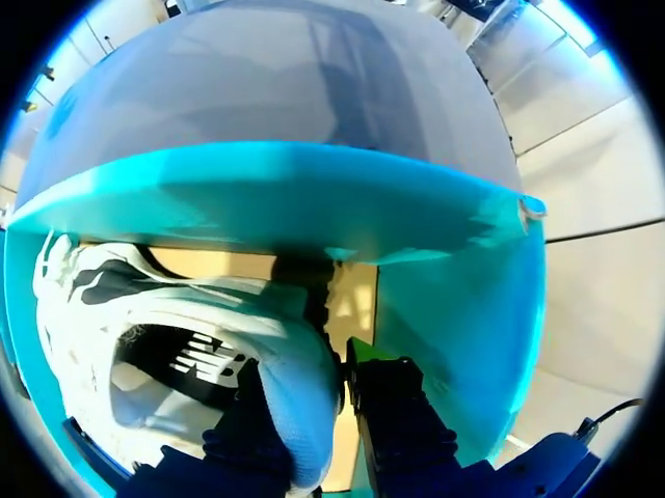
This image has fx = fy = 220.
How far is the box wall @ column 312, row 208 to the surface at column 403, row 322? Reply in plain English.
Somewhere around 94 millimetres.
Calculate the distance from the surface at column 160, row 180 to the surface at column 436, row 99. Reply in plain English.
311 millimetres or so.
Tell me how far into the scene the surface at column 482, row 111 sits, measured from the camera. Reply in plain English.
Roughly 223 millimetres from the viewpoint.
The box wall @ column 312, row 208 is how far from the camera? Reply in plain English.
Depth: 57 millimetres.
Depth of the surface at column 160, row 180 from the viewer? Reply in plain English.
36 millimetres from the camera.
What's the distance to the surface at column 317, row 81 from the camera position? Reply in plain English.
I'd estimate 190 millimetres.
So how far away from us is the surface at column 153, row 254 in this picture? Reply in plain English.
Its depth is about 150 millimetres.
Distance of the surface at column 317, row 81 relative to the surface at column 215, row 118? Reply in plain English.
That's roughly 119 millimetres.
